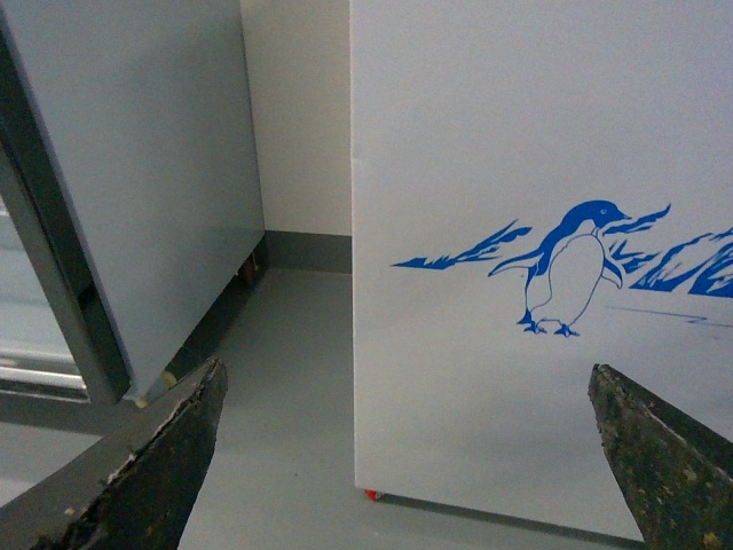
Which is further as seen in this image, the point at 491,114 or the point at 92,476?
the point at 491,114

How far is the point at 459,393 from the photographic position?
1.485 feet

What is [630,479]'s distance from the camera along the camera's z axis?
8.5 cm

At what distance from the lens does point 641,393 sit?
0.09m

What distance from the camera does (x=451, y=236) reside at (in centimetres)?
36.8

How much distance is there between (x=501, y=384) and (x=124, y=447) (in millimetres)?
407

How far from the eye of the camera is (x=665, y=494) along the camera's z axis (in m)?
0.08

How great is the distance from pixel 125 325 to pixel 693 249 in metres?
0.62

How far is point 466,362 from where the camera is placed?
1.411ft

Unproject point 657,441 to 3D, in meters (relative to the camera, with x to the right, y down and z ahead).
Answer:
(0.051, 0.028, 0.078)

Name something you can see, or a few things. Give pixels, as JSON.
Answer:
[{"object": "tall grey cabinet", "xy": [138, 173]}]

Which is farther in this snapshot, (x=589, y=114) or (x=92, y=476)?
(x=589, y=114)

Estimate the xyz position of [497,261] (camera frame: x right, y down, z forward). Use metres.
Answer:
(0.106, -0.016, 0.370)

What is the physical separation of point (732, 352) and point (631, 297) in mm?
96

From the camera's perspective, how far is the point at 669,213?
32.3cm

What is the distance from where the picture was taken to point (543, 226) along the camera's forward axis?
347mm

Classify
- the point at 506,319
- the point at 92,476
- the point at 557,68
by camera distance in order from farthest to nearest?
1. the point at 506,319
2. the point at 557,68
3. the point at 92,476

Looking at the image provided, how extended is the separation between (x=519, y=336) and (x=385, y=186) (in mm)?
177
